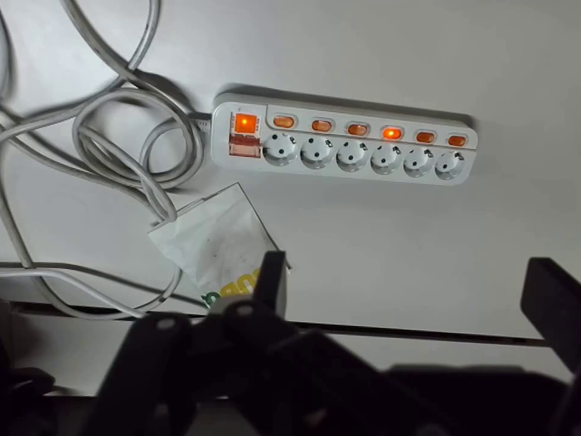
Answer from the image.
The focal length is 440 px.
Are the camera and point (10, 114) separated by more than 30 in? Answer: no
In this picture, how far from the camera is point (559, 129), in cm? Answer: 56.7
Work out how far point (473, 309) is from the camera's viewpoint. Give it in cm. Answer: 71.7
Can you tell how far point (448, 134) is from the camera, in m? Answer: 0.513
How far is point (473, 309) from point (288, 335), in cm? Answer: 70.0
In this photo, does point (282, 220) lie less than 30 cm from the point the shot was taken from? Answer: no
